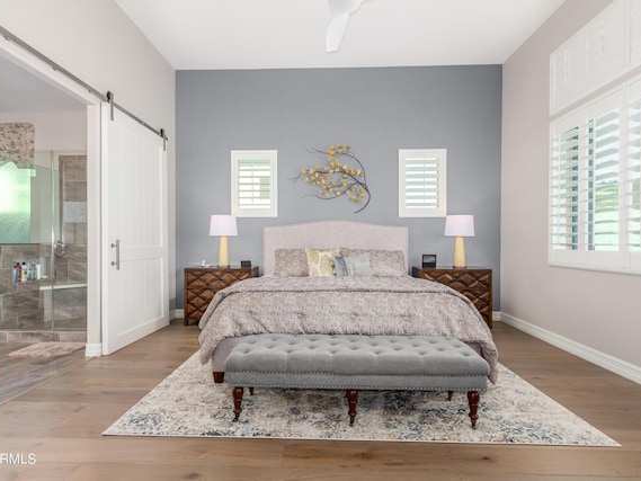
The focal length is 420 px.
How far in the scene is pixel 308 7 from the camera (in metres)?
4.10

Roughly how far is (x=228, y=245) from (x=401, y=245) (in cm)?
225

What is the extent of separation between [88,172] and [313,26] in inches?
106

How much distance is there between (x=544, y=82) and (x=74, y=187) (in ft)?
18.2

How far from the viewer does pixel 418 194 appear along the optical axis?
5.53 m

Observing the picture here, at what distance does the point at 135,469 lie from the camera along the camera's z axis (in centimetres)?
194

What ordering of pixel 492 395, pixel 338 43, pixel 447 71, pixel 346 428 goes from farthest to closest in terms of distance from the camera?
pixel 447 71 > pixel 338 43 > pixel 492 395 > pixel 346 428

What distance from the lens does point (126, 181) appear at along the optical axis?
4.23 metres

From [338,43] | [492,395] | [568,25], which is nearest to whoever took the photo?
[492,395]

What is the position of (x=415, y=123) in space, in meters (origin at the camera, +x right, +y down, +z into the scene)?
(1.23, -1.53, 5.54)

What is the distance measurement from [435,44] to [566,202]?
232 cm

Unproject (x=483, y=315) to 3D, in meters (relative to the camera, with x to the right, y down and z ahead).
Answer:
(1.91, 0.88, 4.97)

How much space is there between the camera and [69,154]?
17.5 feet

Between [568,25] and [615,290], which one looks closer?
[615,290]

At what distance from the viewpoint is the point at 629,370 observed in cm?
324

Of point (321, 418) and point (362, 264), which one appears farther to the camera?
point (362, 264)

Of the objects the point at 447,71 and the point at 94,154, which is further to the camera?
the point at 447,71

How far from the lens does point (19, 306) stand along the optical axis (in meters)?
4.79

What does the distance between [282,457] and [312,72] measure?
15.7 ft

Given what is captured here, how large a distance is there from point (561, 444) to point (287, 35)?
14.6ft

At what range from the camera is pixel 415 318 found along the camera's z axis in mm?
3051

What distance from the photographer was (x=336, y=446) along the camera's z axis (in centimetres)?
216

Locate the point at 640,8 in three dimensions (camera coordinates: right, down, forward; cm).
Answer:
(233, -169, 312)
